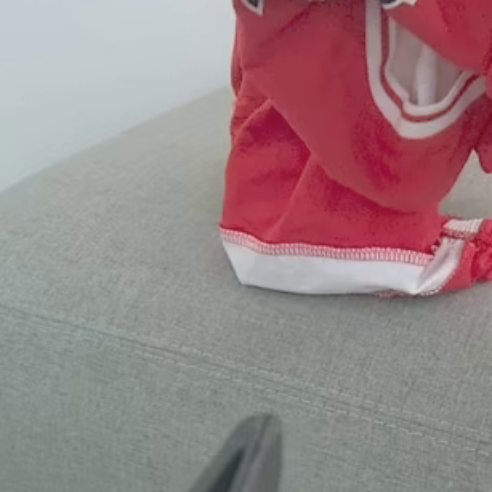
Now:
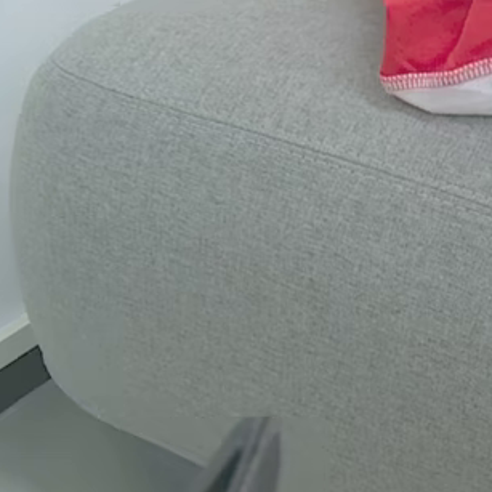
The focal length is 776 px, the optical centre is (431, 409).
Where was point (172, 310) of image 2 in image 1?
[35, 487]
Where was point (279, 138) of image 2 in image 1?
[110, 335]
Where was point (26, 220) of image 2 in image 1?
out of view
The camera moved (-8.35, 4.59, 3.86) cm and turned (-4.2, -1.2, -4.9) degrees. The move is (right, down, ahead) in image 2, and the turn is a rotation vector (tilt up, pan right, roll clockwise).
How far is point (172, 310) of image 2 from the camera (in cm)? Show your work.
Match in image 1: (35, 487)
Lens distortion: too large to triangulate
Depth ~ 41.1 cm
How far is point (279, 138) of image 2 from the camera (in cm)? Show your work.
Match in image 1: (110, 335)
Lens distortion: small
Corrected for the turn = (110, 335) rotated by (4.2, 1.2, 4.9) degrees = (135, 251)
Disparity in x = 135 - 279 = -144 px
Pixels from centre = 135 - 431 = -296 px
Depth = (focal length * move right - pixels from centre * move ahead) / disparity = (776 * (-8.35) - (-296) * 3.86) / (-144) = (-6479.6 - (-1142.56)) / (-144) = -5337.04 / (-144) = 37.1 cm
